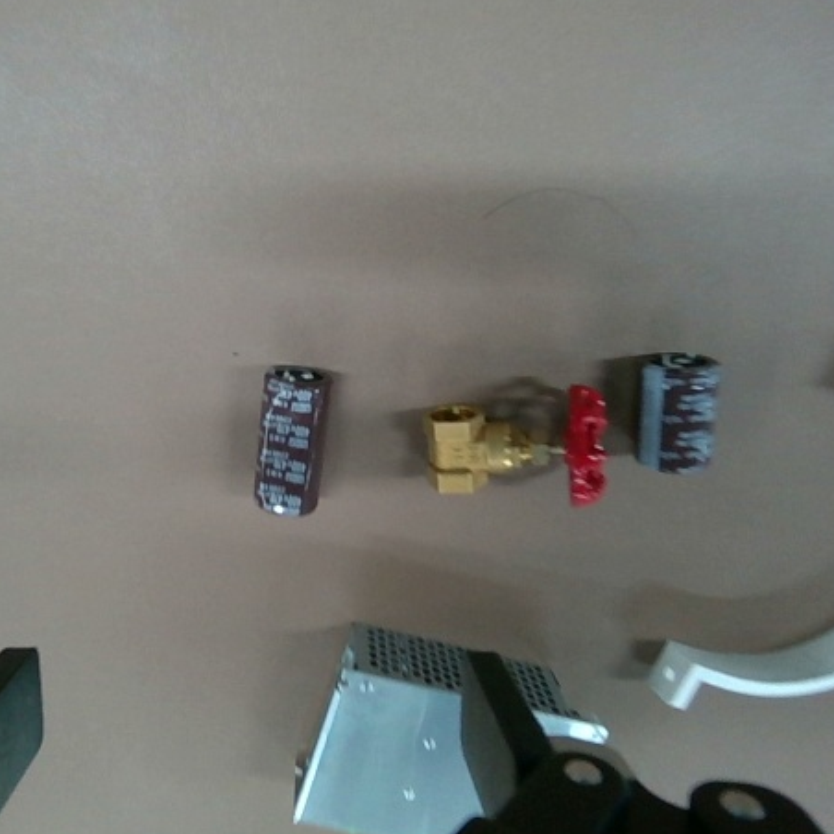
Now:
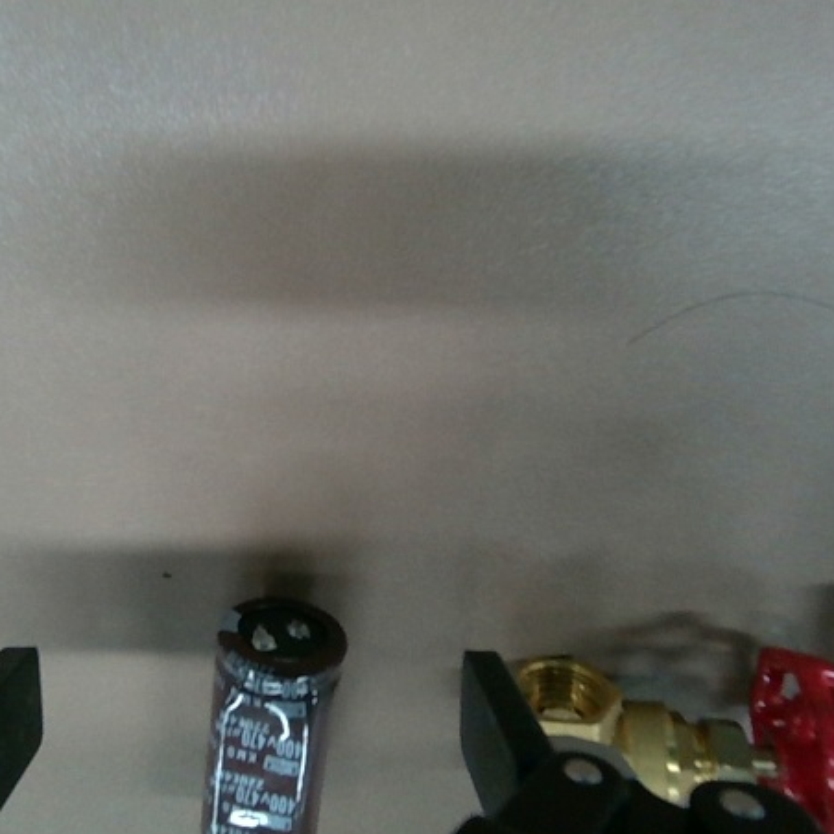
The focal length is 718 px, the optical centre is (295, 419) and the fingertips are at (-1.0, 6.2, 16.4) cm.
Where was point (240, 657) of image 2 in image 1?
[276, 382]
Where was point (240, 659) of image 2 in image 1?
[276, 381]
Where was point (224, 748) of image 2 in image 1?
[267, 435]
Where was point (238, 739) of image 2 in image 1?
[275, 429]
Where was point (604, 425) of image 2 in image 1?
[474, 266]
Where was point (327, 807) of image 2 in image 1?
[325, 491]
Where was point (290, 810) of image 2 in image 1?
[303, 470]
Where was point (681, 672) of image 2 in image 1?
[527, 414]
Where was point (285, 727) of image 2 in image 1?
[300, 419]
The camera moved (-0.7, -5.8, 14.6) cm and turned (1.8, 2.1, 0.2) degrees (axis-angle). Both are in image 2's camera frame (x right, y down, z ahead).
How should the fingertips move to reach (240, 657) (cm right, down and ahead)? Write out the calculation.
In image 1: (276, 382)
Lens distortion: small
With the camera's turn undone = (276, 382) rotated by (-1.8, -2.1, -0.2) degrees = (250, 405)
Parallax in y = 405 - 657 = -252 px
Pixels from centre = 405 - 419 = -14 px
Depth = (focal length * move down - pixels from centre * move ahead) / parallax = (718 * (-5.8) - (-14) * 14.6) / (-252) = (-4164.4 - (-204.4)) / (-252) = -3960 / (-252) = 15.7 cm
Right of the camera = (x - centre x) * depth / focal length = (240 - 295) * 15.7 / 718 = -1.2 cm
Down from the camera = (y - centre y) * depth / focal length = (657 - 419) * 15.7 / 718 = 5.2 cm
Offset = (right, down, depth) - fingertips = (-1.2, 5.2, 15.7) - (-1.0, 6.2, 16.4) = (-0.2, -1.0, -0.7) cm
Would closing now pinch that exact spot? maybe
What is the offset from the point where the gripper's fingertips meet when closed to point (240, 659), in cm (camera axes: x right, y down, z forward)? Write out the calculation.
In image 1: (276, 381)
Lens distortion: small
With the camera's turn undone = (276, 381) rotated by (-1.8, -2.1, -0.2) degrees = (250, 404)
Parallax in y = 404 - 659 = -255 px
Pixels from centre = 404 - 419 = -15 px
Depth = (focal length * move down - pixels from centre * move ahead) / parallax = (718 * (-5.8) - (-15) * 14.6) / (-255) = (-4164.4 - (-219)) / (-255) = -3945.4 / (-255) = 15.5 cm
Right of the camera = (x - centre x) * depth / focal length = (240 - 295) * 15.5 / 718 = -1.2 cm
Down from the camera = (y - centre y) * depth / focal length = (659 - 419) * 15.5 / 718 = 5.2 cm
Offset = (right, down, depth) - fingertips = (-1.2, 5.2, 15.5) - (-1.0, 6.2, 16.4) = (-0.2, -1.0, -0.9) cm
Would closing now pinch that exact spot? maybe
